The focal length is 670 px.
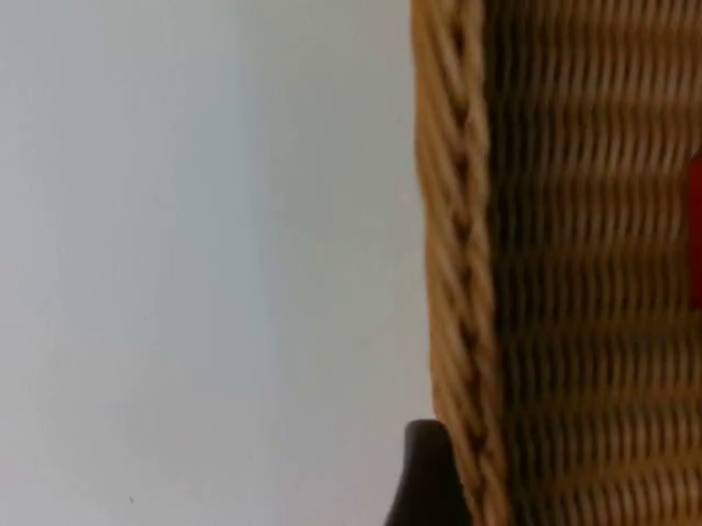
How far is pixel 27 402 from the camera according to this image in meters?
0.207

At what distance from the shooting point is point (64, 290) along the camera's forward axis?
0.210 m

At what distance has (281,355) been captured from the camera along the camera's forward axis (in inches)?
8.91

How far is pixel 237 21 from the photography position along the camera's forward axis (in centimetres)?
22.2

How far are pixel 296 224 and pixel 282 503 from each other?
9.4 cm

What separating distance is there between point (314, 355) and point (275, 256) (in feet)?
0.118

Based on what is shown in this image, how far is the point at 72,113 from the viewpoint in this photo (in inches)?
8.30

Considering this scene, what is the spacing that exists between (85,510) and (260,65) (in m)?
0.153

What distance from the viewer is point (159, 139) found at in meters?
0.217

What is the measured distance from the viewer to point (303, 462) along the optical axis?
8.95 inches

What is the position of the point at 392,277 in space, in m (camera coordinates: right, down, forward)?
(0.013, 0.001, 0.236)

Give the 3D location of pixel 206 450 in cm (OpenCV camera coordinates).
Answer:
(-4.8, 5.7, 22.0)

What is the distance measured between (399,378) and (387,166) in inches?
2.95

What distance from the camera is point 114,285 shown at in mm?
214
